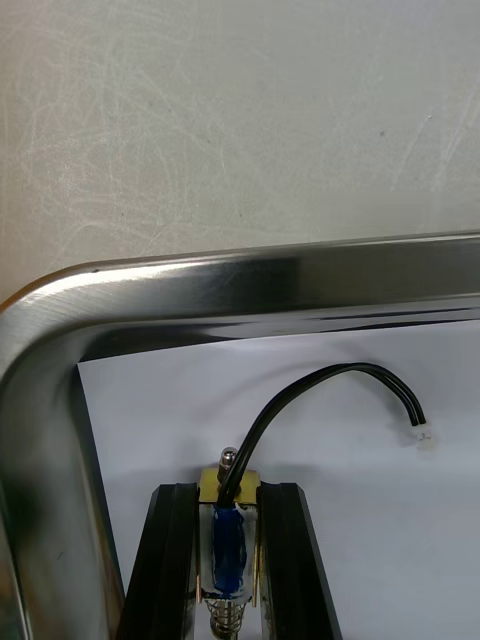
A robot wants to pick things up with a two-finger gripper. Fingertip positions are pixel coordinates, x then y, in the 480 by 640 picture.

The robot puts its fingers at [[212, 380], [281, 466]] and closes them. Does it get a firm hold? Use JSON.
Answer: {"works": true}

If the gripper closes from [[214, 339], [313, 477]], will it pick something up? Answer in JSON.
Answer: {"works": false, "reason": "blocked"}

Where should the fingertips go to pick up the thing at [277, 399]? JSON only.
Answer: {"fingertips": [[234, 379], [292, 445]]}

